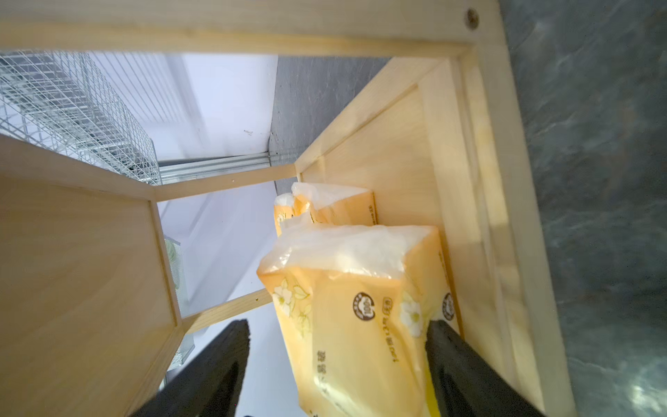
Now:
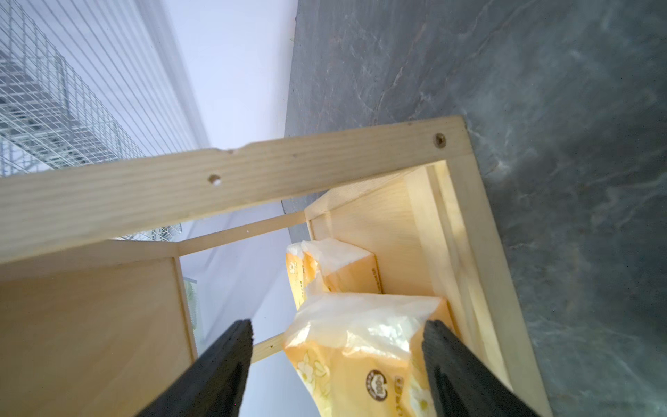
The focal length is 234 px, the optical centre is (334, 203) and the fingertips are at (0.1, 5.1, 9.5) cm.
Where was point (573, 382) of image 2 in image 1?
[599, 278]
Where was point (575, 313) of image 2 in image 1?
[615, 192]
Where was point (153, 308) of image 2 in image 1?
[126, 246]
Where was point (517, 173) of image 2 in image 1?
[559, 30]
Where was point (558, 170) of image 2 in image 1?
[620, 6]
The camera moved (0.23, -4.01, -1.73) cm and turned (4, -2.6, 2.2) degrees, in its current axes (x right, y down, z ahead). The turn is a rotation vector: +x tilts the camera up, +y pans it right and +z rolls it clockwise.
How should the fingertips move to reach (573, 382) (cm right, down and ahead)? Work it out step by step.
Same point in image 1: (599, 278)
Lens distortion: small
Corrected for the turn = (599, 278) rotated by (-4, 2.6, -2.2) degrees = (635, 290)
Parallax in y = 290 − 382 = -92 px
Pixels from centre = 290 − 203 = 87 px
Depth = (focal length × move down − pixels from centre × move ahead) ÷ parallax = (234 × (-4.01) − 87 × (-1.73)) ÷ (-92) = (-938.34 − (-150.51)) ÷ (-92) = -787.83 ÷ (-92) = 8.6 cm
Right of the camera ≈ 8.9 cm
Down from the camera ≈ 6.1 cm
From the fingertips = (right, down, depth) − fingertips = (8.9, 6.1, 8.6) − (0.1, 5.1, 9.5) = (8.8, 1.0, -0.9) cm
Is that point where the fingertips would close? no
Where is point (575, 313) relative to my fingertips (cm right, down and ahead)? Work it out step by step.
Same point in image 1: (615, 192)
Lens distortion: small
Corrected for the turn = (615, 192) rotated by (-4, 2.6, -2.2) degrees = (641, 197)
Parallax in y = 197 − 313 = -116 px
Pixels from centre = 197 − 203 = -6 px
Depth = (focal length × move down − pixels from centre × move ahead) ÷ parallax = (234 × (-4.01) − (-6) × (-1.73)) ÷ (-116) = (-938.34 − 10.38) ÷ (-116) = -948.72 ÷ (-116) = 8.2 cm
Right of the camera ≈ 8.4 cm
Down from the camera ≈ 3.6 cm
From the fingertips = (right, down, depth) − fingertips = (8.4, 3.6, 8.2) − (0.1, 5.1, 9.5) = (8.3, -1.5, -1.3) cm
Is that point where the fingertips would close? no
